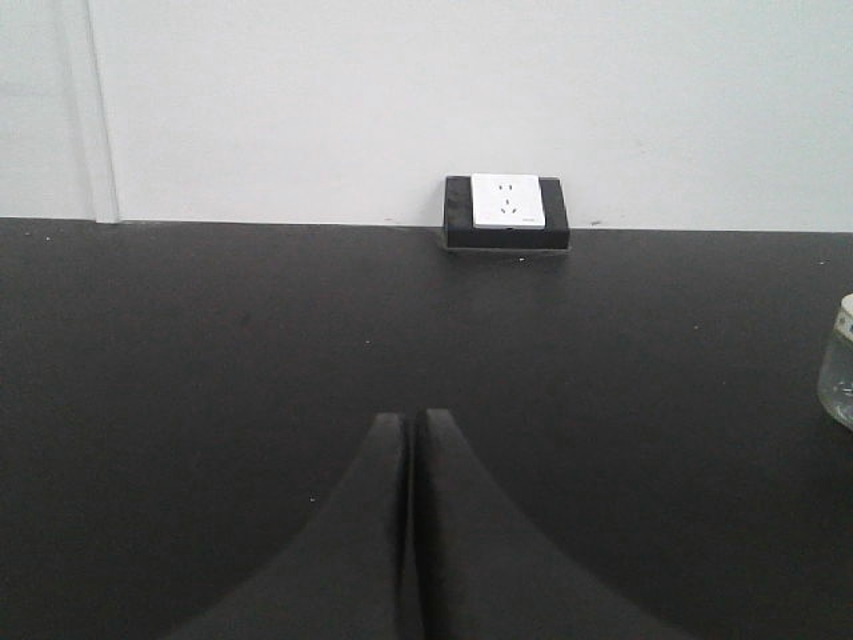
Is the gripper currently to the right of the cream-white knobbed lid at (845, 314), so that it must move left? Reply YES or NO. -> NO
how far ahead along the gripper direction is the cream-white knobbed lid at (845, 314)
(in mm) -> 288 mm
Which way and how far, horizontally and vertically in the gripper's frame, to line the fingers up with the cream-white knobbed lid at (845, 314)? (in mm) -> 287 mm right, 99 mm down
